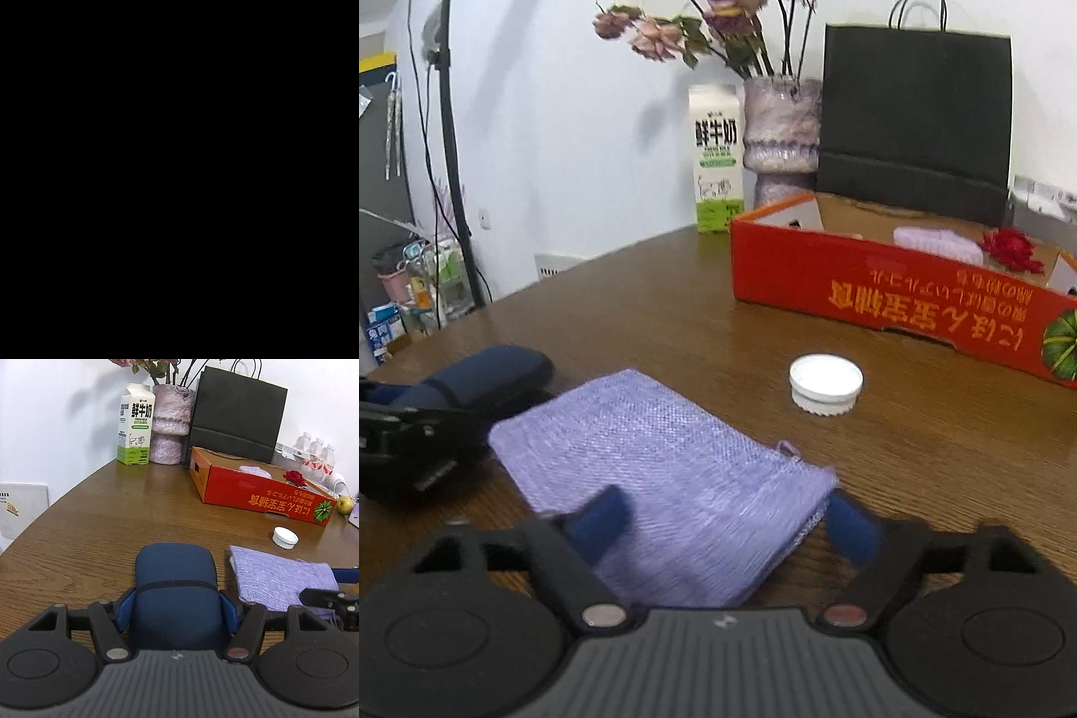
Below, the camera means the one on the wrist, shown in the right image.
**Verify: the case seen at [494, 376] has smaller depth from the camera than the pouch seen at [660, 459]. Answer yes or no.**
No

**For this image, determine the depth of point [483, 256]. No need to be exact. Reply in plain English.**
It's roughly 148 cm from the lens.

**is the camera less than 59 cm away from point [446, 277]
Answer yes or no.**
No

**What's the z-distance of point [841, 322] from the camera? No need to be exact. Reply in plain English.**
Maybe 31 cm.

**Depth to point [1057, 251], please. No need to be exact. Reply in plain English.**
Somewhere near 34 cm.

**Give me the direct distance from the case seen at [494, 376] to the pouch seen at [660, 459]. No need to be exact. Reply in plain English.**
They're about 12 cm apart.

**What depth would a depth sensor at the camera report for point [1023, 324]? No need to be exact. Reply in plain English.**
Roughly 23 cm.

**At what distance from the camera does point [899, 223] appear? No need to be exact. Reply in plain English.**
Depth: 44 cm.

